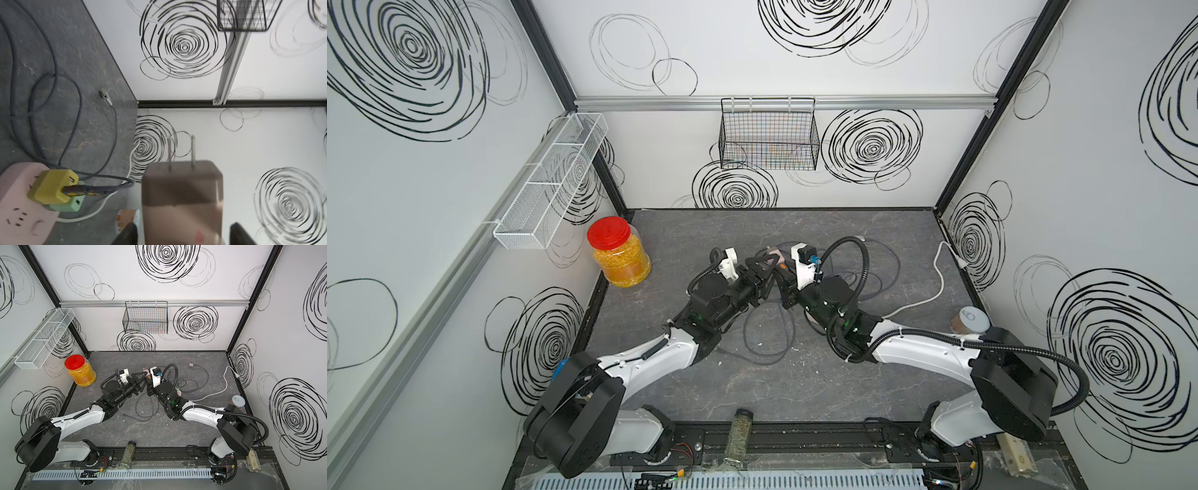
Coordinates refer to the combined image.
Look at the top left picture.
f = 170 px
> What vertical offset, in the gripper frame, lies between the charger adapter seen at (182, 190) and the gripper's approach axis? Tell me briefly.
32 millimetres up relative to the gripper axis.
> How much more must the gripper move forward for its fingers to be level with the green adapter seen at (68, 204)? Tell me briefly.
Looks like 110 millimetres.
> Determine the left-right offset of the free socket seen at (18, 215) from the fingertips. Tell me briefly.
Best guess: 210 millimetres left.
